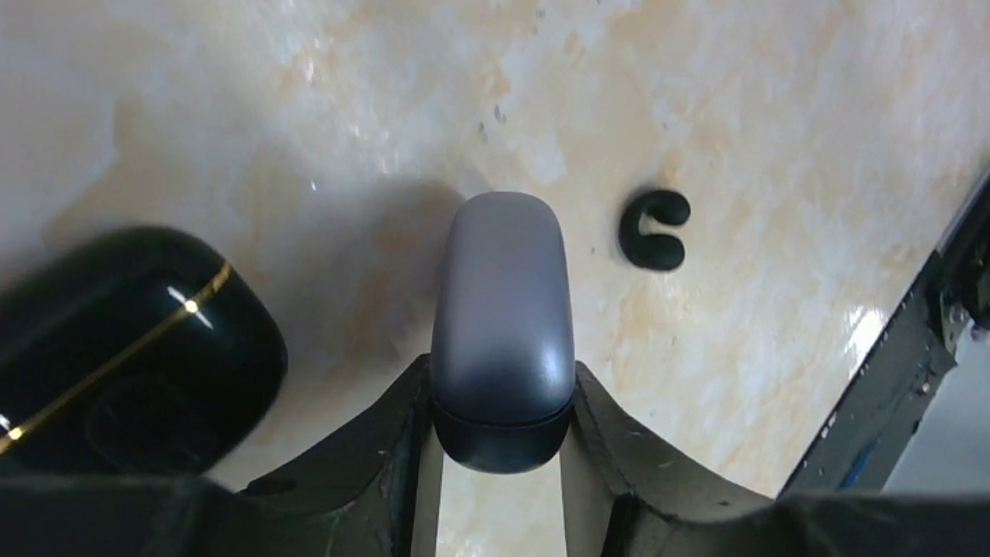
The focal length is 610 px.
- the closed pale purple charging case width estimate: 2.6 cm
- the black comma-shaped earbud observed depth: 19.9 cm
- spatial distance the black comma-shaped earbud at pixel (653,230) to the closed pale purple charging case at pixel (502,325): 11.1 cm
